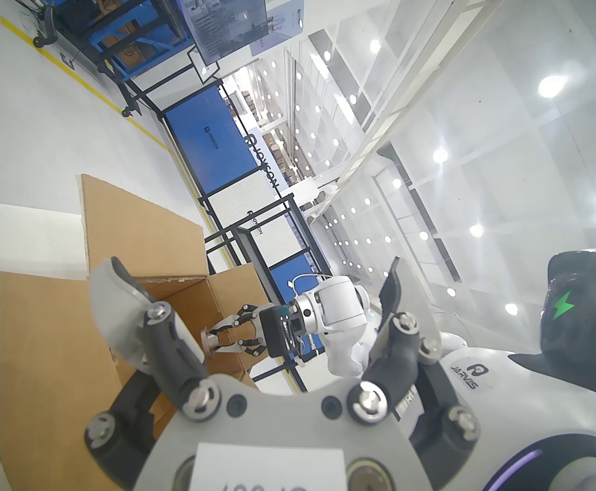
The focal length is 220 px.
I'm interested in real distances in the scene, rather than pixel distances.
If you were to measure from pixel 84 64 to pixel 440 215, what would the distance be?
640.8 centimetres

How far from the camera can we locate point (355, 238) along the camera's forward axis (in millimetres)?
7126

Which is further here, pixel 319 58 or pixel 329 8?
pixel 319 58

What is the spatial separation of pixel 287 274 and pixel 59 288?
10.372 feet

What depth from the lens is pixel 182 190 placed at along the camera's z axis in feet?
9.37

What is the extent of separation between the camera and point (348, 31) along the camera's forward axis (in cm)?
410.1

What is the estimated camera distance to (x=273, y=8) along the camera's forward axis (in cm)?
249.4

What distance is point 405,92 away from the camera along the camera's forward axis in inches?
155.08

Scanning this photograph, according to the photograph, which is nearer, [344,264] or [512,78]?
[512,78]

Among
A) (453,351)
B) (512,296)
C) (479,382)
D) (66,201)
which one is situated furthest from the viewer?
(512,296)

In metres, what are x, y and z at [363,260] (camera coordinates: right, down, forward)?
(2.511, 0.356, 7.117)

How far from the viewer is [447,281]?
18.372ft

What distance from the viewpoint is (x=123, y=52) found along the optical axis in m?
2.26

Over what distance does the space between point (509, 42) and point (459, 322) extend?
564.9 cm

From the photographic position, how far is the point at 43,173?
3.618ft

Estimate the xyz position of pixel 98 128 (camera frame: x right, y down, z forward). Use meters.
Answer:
(-1.528, -0.996, 1.733)

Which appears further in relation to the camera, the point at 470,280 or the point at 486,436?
the point at 470,280

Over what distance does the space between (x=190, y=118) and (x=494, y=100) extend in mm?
4773

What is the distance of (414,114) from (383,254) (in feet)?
12.63

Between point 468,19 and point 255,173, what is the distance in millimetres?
3849

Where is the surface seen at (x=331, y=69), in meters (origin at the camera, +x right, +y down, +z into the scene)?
(1.087, -4.170, 4.990)

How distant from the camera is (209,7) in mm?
1820

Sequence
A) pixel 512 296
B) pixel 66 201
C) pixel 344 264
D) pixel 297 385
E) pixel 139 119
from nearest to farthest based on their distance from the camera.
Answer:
pixel 66 201
pixel 139 119
pixel 297 385
pixel 512 296
pixel 344 264
